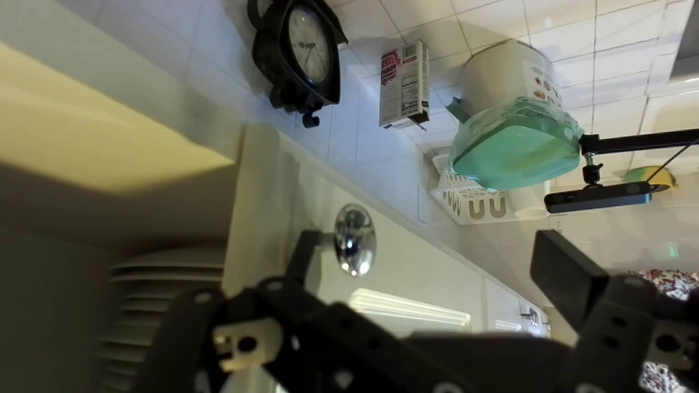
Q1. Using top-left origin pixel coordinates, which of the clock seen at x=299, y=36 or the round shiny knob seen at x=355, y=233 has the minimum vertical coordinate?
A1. the clock

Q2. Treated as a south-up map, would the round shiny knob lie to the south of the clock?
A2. no

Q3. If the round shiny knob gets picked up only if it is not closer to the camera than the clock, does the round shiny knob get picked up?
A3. no

